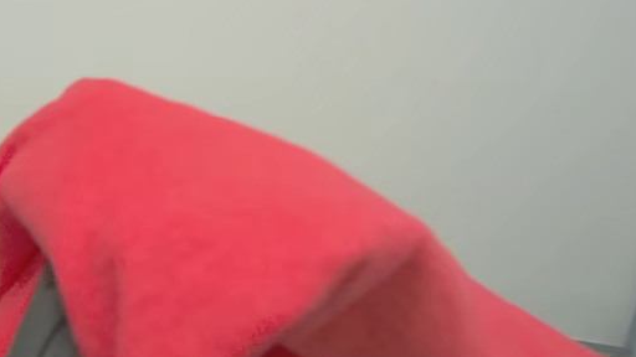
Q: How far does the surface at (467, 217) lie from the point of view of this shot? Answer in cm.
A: 76.1 cm
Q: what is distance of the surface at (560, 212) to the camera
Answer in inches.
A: 29.1 in
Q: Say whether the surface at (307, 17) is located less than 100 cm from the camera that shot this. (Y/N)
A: Y
